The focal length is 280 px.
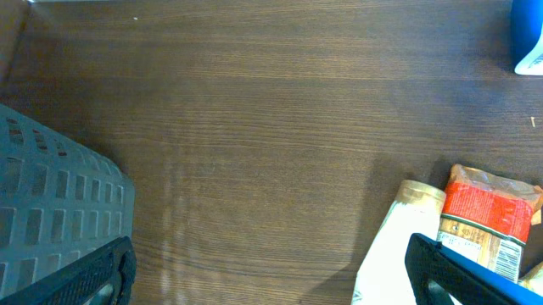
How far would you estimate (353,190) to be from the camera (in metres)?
0.355

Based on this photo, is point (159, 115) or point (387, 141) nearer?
point (387, 141)

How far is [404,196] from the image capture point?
1.043 ft

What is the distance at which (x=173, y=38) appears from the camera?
44.8 cm

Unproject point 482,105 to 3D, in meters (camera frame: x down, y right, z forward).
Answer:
(-0.064, 0.278, 0.361)

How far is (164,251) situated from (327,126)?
10.90 inches

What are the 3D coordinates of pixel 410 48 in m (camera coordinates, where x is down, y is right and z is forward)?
(-0.151, 0.198, 0.393)

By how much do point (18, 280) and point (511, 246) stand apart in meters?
0.444

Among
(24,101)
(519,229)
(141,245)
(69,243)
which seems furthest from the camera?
(24,101)

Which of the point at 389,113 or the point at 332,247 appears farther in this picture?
the point at 389,113

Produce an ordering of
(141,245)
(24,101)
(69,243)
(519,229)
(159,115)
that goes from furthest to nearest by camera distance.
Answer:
(24,101) → (159,115) → (141,245) → (519,229) → (69,243)

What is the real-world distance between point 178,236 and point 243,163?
5.14 inches

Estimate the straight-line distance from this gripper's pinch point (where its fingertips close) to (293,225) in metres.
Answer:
0.266

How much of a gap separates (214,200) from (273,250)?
10.3 cm

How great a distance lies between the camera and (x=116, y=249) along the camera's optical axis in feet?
0.278

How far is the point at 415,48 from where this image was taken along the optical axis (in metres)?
0.392

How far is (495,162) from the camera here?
1.122 feet

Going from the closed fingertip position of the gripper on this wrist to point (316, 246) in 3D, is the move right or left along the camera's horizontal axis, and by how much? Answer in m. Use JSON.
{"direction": "right", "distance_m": 0.056}

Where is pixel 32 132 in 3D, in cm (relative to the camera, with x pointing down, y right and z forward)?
(-1.7, -19.6, 22.3)

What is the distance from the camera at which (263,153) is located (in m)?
0.382

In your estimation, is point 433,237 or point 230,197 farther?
point 230,197

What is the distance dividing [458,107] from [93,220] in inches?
18.18

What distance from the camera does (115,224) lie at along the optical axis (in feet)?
1.081

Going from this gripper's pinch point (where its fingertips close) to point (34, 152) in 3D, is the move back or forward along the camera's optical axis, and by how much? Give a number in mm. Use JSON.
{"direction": "forward", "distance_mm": 120}

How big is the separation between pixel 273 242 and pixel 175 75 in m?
0.292

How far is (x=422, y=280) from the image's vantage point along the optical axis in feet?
0.282

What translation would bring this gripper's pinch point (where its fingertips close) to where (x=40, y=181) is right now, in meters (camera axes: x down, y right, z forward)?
(-0.011, -0.186, 0.124)
